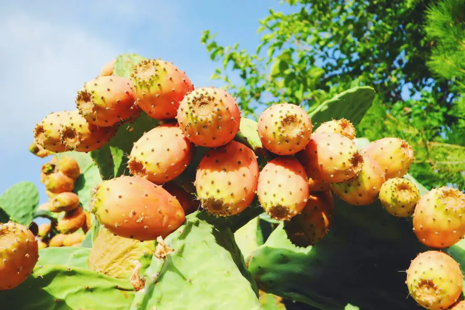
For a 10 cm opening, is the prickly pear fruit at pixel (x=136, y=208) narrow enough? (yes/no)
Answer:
Yes
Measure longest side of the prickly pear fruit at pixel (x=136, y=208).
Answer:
About 8 cm
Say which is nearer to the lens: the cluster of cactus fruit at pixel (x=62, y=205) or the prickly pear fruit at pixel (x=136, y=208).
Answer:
The prickly pear fruit
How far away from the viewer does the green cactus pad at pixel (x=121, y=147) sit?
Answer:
About 66 cm
